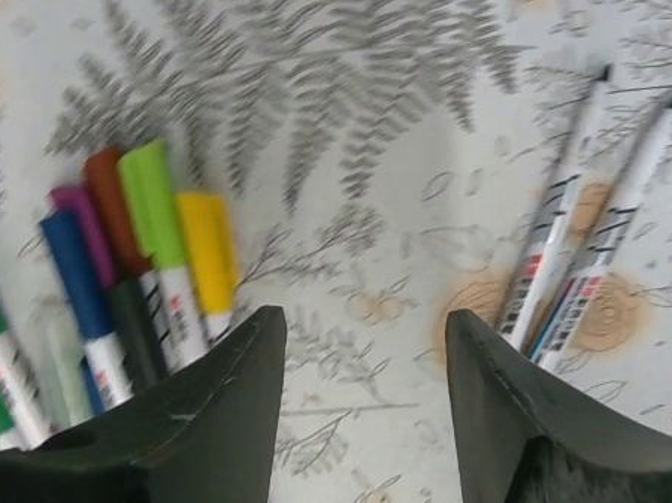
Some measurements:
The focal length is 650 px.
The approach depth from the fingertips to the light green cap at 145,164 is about seven centimetres.
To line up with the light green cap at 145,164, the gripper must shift left.
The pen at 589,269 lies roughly eleven centimetres from the fingertips.
